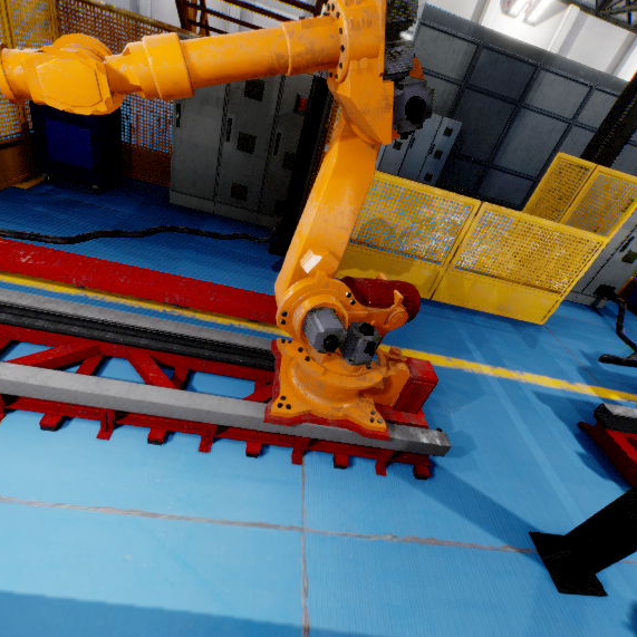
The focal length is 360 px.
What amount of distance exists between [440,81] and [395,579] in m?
13.1

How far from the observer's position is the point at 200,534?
2.00 meters

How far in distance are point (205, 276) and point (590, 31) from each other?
2497cm

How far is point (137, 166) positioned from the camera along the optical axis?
6.02 m

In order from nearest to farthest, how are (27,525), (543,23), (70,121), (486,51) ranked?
(27,525) < (70,121) < (486,51) < (543,23)

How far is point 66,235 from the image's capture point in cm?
410

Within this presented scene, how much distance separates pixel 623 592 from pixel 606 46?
26107 millimetres

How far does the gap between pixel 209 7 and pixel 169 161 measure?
16.7 metres

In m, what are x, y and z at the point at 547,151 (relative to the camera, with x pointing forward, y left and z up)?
(12.48, -7.83, 5.73)

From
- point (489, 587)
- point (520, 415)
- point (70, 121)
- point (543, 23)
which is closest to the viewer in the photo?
point (489, 587)

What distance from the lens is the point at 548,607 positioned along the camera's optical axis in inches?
87.8

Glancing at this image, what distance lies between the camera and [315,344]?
197 cm

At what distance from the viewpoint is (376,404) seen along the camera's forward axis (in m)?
2.70

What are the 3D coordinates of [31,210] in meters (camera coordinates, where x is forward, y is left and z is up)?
(4.34, 3.54, 1.33)

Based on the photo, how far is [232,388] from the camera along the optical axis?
2.94m

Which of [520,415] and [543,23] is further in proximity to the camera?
[543,23]

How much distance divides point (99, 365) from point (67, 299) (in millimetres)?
951

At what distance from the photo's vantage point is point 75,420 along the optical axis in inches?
92.3

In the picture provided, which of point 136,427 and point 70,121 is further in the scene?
point 70,121

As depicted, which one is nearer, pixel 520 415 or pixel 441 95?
pixel 520 415

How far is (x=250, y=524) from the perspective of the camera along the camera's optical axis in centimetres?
213

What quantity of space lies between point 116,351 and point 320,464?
5.87 ft

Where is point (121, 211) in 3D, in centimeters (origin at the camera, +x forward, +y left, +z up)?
(498, 278, 150)
